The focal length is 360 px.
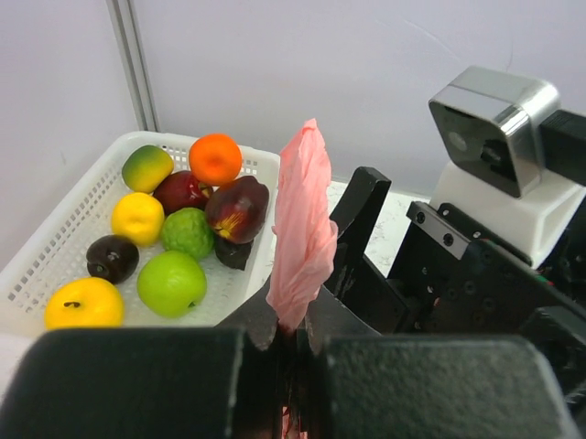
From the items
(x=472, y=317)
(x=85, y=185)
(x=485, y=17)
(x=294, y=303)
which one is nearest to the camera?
(x=294, y=303)

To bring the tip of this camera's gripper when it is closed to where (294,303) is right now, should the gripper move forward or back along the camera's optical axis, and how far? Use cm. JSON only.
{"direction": "back", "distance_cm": 5.6}

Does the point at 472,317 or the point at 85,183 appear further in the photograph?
the point at 85,183

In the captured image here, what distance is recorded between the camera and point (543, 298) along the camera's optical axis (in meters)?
0.12

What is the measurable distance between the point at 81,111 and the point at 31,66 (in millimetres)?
104

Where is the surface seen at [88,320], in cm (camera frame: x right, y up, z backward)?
(-22.6, -10.8, -38.3)

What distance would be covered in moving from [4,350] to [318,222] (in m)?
0.38

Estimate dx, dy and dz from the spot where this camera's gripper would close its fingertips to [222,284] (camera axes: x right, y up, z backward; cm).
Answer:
(-10.5, -7.1, -35.2)

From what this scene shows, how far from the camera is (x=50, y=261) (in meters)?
0.42

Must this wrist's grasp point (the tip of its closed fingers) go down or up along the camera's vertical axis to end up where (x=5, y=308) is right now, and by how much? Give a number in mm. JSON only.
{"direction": "down", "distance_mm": 71}

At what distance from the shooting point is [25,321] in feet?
1.25

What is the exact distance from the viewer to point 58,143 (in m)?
0.51

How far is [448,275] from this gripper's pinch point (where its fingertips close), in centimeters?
7.4

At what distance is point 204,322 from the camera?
0.46 metres

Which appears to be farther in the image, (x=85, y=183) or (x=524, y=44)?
(x=524, y=44)

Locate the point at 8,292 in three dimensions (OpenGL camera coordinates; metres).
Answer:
(-0.300, -0.074, -0.367)

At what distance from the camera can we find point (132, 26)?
589 mm

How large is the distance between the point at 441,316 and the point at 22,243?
0.55 metres

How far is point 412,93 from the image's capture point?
60.7 cm

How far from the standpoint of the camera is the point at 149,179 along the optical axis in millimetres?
512

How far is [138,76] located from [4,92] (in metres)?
0.27

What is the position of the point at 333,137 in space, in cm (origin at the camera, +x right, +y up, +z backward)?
(6.8, 16.0, -69.1)

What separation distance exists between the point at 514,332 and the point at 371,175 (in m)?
0.09

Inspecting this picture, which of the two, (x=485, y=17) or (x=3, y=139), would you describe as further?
(x=485, y=17)

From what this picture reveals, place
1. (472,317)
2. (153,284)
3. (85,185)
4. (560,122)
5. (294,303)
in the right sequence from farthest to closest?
(85,185)
(153,284)
(472,317)
(560,122)
(294,303)

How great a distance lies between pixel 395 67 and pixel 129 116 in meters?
0.49

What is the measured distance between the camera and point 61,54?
1.595 feet
